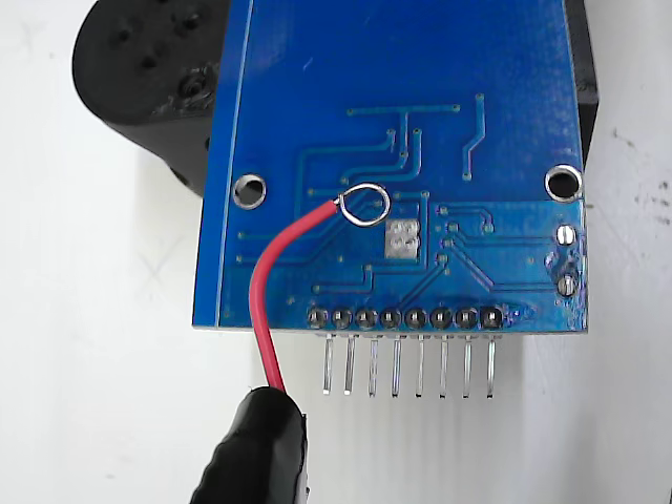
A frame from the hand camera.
Query: How far does point (357, 69) lie from the point of view of this shot in cm? No need to be exact. Don't use digits.
Result: Seventeen centimetres
Query: Give me the depth of point (623, 247). (in cm) No need to be exact. Don't use digits.
Result: Twenty-two centimetres
Query: What is the distance between point (60, 285) and point (623, 247), measured point to point in cm? No need to be exact. Don't use digits.
Result: Twenty centimetres
